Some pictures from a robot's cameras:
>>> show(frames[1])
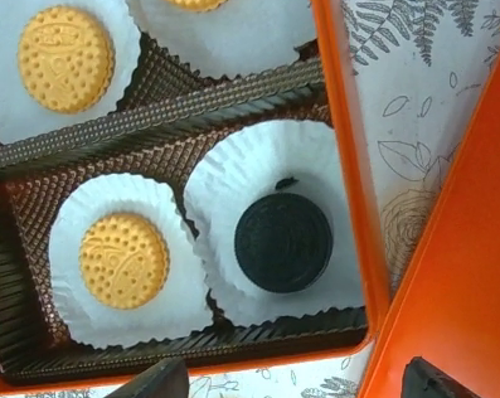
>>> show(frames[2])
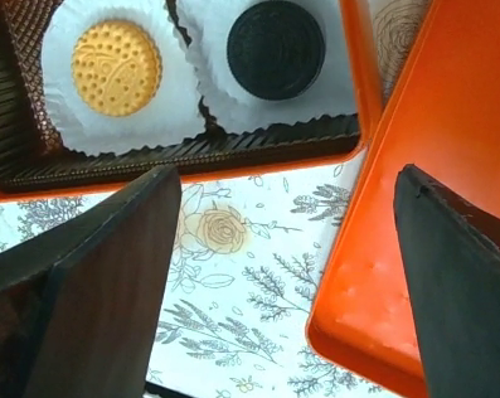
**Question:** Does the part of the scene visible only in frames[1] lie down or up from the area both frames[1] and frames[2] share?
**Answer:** Up.

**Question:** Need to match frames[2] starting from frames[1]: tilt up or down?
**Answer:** Down.

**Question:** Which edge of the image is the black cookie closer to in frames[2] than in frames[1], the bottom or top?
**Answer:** Top.

